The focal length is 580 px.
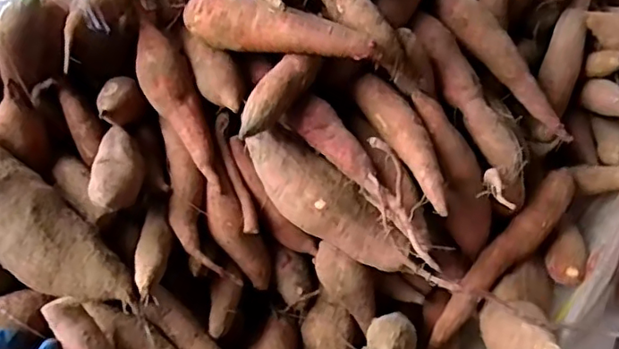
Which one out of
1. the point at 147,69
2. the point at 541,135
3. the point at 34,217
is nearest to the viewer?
the point at 34,217

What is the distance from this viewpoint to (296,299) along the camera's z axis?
0.443 metres

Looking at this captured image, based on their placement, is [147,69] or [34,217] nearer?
[34,217]

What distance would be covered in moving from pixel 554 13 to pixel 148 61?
1.233ft

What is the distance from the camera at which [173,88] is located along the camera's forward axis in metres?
0.417

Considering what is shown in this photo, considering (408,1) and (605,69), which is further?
(605,69)

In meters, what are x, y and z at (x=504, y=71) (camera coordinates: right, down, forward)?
(0.158, -0.084, 0.474)

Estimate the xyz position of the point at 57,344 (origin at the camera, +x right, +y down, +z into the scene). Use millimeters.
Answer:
(-149, 101, 346)

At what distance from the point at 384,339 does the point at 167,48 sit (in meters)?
0.255

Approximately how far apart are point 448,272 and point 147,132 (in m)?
0.265

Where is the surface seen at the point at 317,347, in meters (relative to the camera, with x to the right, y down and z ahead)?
(0.006, 0.129, 0.436)

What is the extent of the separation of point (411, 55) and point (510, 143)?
4.00 inches

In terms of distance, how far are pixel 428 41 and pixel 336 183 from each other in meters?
0.141

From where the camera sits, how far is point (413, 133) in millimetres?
414

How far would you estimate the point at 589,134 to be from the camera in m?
0.540

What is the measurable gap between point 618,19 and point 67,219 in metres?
0.472

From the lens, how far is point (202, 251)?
16.27 inches

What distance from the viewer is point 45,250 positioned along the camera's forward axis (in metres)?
0.368

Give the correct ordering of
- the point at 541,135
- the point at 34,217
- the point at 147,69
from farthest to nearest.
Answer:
the point at 541,135, the point at 147,69, the point at 34,217

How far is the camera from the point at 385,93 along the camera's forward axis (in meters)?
0.434

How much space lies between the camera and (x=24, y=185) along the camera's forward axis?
382mm

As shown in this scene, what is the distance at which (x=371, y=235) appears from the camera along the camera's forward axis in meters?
0.404
